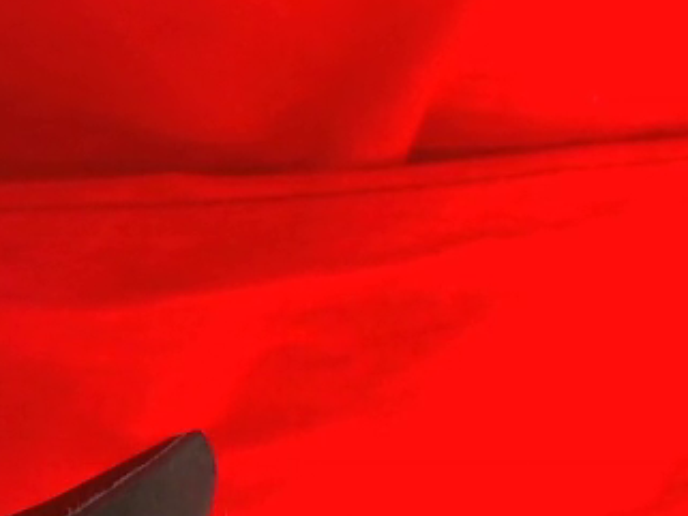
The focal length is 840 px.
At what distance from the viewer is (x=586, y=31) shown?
0.198 metres

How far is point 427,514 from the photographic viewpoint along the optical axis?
233mm

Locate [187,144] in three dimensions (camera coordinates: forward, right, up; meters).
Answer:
(0.197, -0.034, 0.025)

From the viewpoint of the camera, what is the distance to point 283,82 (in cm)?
19.4

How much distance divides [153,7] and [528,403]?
0.435ft

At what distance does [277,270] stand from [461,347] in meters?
0.053

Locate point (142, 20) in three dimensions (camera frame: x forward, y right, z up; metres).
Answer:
(0.188, -0.041, 0.049)

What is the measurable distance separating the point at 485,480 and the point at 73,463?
108mm

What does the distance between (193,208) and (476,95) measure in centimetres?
7.0

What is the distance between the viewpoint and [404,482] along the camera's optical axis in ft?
0.749

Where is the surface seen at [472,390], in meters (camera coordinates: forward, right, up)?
(0.221, 0.034, -0.035)

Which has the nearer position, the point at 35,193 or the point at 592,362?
the point at 35,193

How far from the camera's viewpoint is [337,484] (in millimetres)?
226

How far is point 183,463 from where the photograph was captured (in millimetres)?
138

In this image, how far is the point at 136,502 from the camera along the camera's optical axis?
0.390 ft

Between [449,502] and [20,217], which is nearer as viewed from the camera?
[20,217]

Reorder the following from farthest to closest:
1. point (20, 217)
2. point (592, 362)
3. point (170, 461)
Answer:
1. point (592, 362)
2. point (20, 217)
3. point (170, 461)

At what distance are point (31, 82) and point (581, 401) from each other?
155 millimetres

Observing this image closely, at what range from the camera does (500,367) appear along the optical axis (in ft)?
0.721

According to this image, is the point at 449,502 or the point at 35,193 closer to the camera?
the point at 35,193

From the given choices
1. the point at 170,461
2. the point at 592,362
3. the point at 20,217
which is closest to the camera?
the point at 170,461

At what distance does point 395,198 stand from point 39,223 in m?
0.076

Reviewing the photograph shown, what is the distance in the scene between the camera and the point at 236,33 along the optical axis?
19.0 cm
